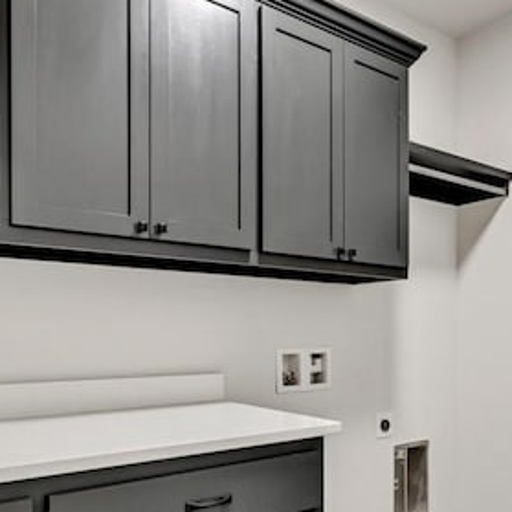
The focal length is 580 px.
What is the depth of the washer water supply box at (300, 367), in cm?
242.4
